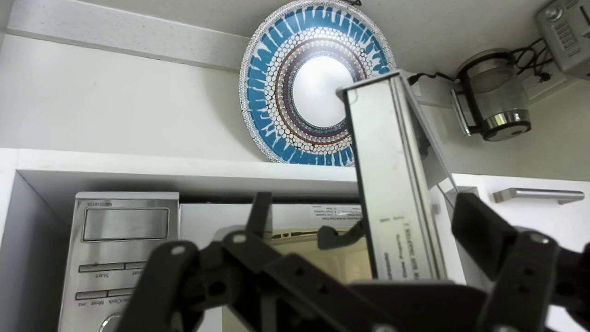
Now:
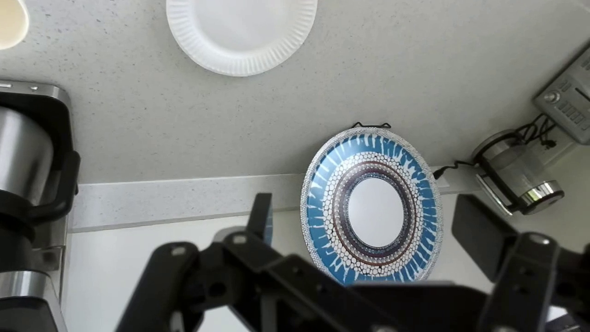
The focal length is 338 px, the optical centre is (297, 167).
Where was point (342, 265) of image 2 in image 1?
[274, 132]
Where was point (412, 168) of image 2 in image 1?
[377, 59]
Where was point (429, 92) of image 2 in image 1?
out of view
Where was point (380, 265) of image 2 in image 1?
[313, 144]
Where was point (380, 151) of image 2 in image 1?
[345, 31]
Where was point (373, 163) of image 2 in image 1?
[334, 41]
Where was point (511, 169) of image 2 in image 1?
[491, 94]
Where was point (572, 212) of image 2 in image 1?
[538, 151]
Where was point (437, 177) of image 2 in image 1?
[411, 83]
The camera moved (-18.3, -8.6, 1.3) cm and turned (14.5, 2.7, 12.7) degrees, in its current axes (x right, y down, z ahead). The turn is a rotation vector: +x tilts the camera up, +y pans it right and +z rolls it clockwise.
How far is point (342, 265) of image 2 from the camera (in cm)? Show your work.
Same point in image 1: (274, 132)
Lens distortion: small
Corrected for the turn = (274, 132) rotated by (-14.5, -2.7, -12.7) degrees = (260, 225)
Disparity in x = 260 - 342 = -82 px
Pixels from centre = 260 - 297 = -37 px
Depth = (focal length * move right - pixels from centre * move ahead) / disparity = (338 * (-18.3) - (-37) * 1.3) / (-82) = (-6185.4 - (-48.1)) / (-82) = -6137.3 / (-82) = 74.8 cm
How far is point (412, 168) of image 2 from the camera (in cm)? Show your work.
Same point in image 1: (377, 59)
Lens distortion: small
Corrected for the turn = (377, 59) rotated by (-14.5, -2.7, -12.7) degrees = (342, 136)
Disparity in x = 342 - 412 = -70 px
Pixels from centre = 342 - 297 = 45 px
Depth = (focal length * move right - pixels from centre * move ahead) / disparity = (338 * (-18.3) - 45 * 1.3) / (-70) = (-6185.4 - 58.5) / (-70) = -6243.9 / (-70) = 89.2 cm
